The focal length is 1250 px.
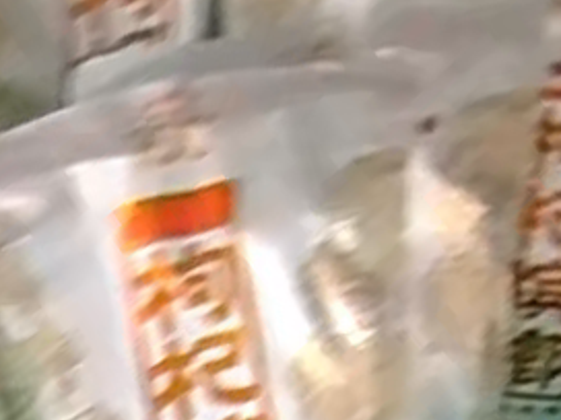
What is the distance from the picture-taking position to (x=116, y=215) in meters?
0.38

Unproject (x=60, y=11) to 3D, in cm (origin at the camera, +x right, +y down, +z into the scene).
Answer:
(-6.6, -6.0, 38.2)

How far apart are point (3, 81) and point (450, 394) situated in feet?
0.65

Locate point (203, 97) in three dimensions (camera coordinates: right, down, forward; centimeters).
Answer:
(-2.3, -3.4, 37.8)

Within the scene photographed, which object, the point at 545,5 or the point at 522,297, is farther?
the point at 522,297

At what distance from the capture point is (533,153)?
1.467ft

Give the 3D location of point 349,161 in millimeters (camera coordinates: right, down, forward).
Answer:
(22, -16, 410)

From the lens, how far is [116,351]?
37.9 cm

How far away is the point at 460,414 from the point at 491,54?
0.461 ft

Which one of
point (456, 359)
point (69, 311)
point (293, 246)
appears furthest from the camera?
point (456, 359)

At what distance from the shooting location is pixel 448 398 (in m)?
0.46

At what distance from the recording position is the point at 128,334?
38.1 cm

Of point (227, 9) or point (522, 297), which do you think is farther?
point (522, 297)

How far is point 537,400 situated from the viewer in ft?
1.63

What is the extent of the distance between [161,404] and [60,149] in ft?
0.28

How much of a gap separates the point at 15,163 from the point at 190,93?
56mm

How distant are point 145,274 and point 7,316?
4.5cm

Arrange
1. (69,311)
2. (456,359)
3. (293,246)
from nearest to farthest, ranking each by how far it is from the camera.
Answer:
(69,311), (293,246), (456,359)

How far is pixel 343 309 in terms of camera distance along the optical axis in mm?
422

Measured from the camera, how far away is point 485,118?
0.43 metres

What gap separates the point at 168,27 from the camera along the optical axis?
0.41 meters
